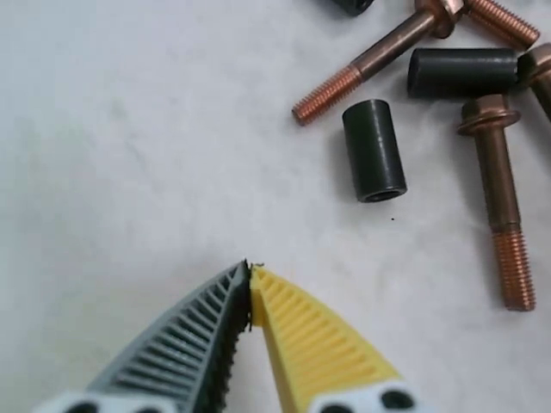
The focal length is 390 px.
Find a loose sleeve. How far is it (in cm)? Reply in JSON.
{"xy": [374, 151], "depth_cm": 14.0}
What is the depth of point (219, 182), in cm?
16.4
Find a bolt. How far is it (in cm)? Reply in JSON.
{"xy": [499, 207], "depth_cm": 13.7}
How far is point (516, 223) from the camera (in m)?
0.134
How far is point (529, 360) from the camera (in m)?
0.130
